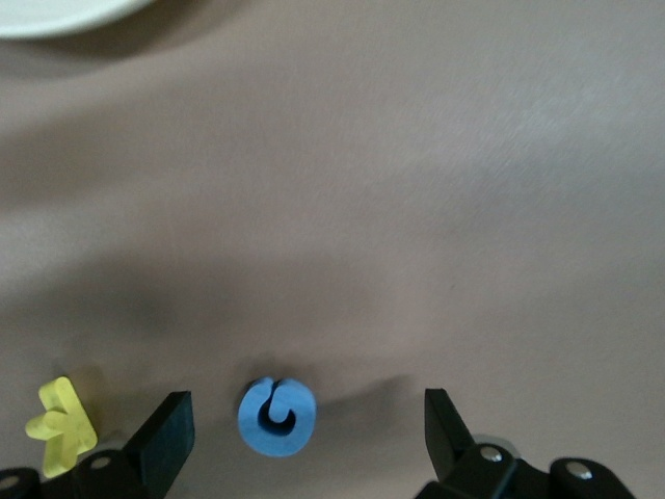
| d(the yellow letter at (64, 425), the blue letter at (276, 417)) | 3.4 in |
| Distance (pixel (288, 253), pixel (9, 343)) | 5.0 in |
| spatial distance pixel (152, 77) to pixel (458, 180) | 5.1 in |
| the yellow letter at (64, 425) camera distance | 6.3 in |
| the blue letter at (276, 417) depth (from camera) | 6.4 in |
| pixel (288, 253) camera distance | 6.5 in |
